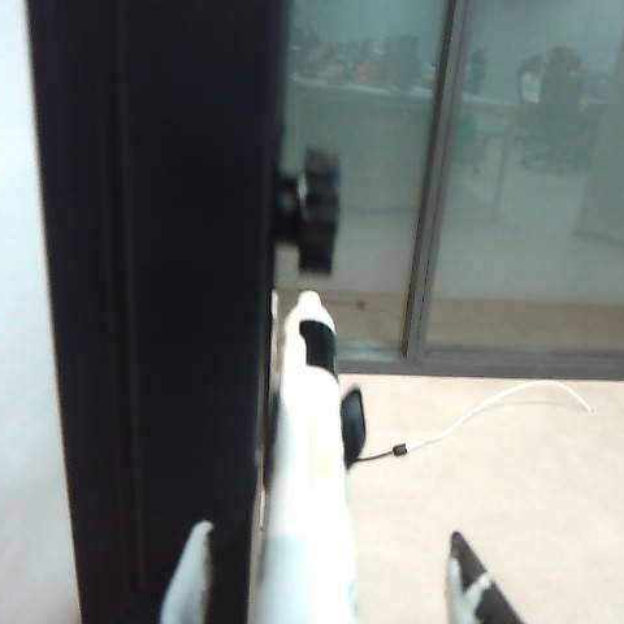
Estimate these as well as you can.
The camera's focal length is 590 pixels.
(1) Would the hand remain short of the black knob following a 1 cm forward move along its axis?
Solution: Yes
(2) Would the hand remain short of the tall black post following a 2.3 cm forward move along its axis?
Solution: No
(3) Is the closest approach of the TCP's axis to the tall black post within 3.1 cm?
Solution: No
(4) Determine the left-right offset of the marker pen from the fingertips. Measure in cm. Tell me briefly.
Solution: Around 0.4 cm left.
